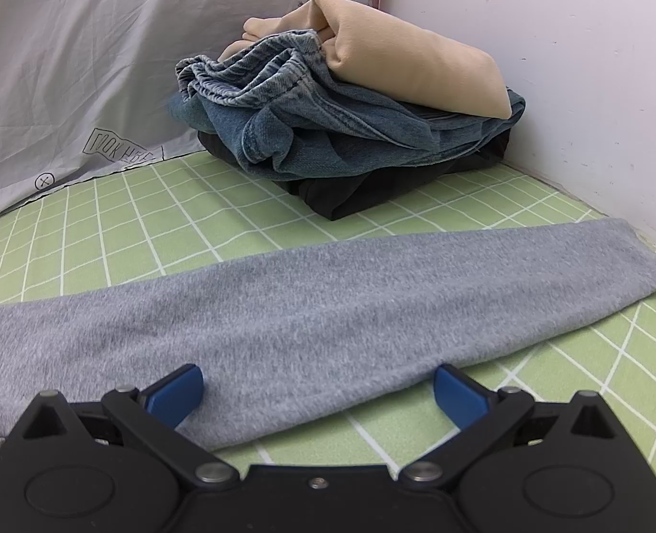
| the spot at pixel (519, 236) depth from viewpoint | 24.7 cm. |
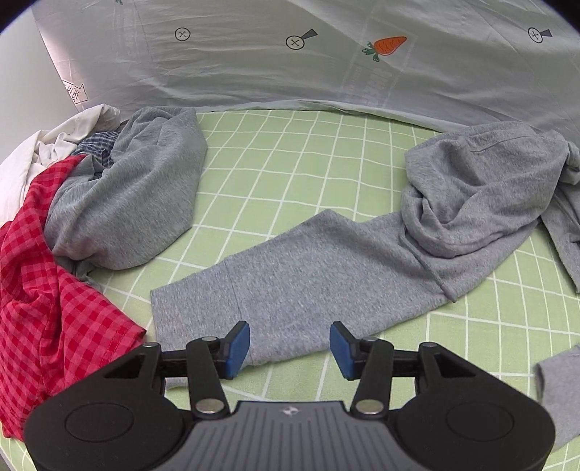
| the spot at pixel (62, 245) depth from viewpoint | 18.3 cm. |
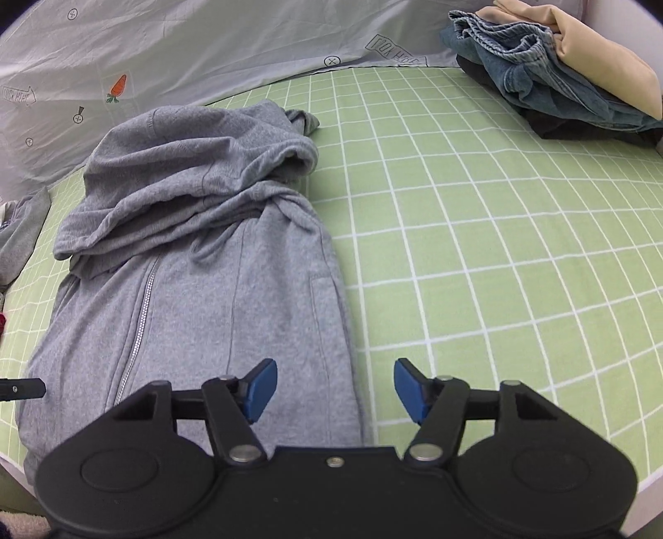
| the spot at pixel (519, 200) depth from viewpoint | 23.4 cm. |
